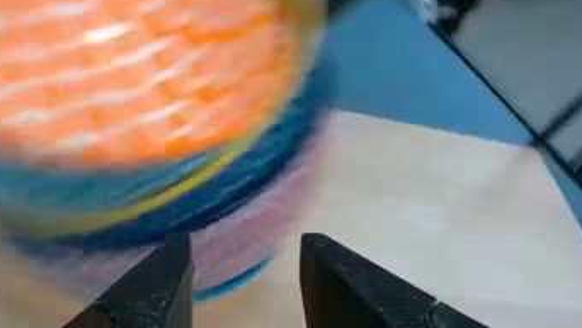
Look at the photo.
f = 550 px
Question: I'm trying to tell which is farther from the camera, the surface at (368,313) or the surface at (516,303).
[A] the surface at (516,303) [B] the surface at (368,313)
Answer: A

Question: What's the distance to the surface at (233,323) from the camera position?
[A] 234 mm [B] 477 mm
Answer: A

Question: Estimate how far from the lens the surface at (348,167) is.
[A] 507 mm [B] 323 mm
Answer: B

